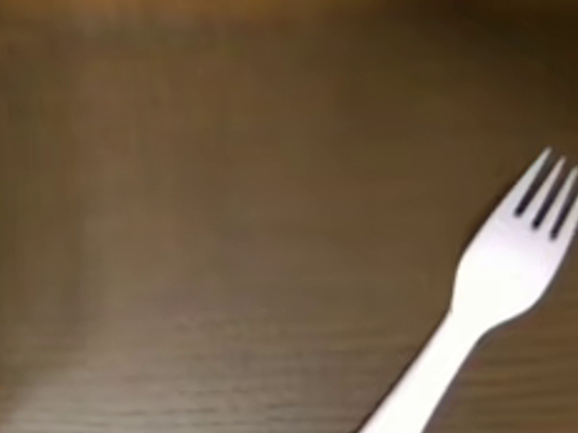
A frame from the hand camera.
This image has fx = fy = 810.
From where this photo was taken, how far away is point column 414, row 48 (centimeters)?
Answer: 25.5 centimeters
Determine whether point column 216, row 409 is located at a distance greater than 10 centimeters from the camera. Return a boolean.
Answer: true
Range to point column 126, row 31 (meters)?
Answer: 0.259 meters
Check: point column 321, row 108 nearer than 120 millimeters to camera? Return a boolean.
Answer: false
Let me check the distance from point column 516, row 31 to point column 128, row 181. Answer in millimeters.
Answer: 128 millimeters
